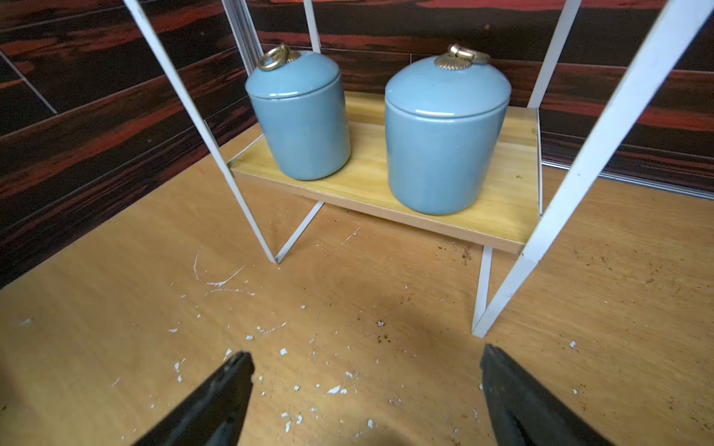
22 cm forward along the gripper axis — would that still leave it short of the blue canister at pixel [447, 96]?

no

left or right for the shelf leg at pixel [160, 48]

left

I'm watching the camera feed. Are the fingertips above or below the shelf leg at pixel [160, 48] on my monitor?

below

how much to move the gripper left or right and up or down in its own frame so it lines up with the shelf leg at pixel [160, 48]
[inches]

left by 5.8, then up by 4.4

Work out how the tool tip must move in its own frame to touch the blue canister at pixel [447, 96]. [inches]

right by 1.8, then up by 3.3, then forward by 3.6

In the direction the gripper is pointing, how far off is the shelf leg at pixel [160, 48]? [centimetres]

14.9

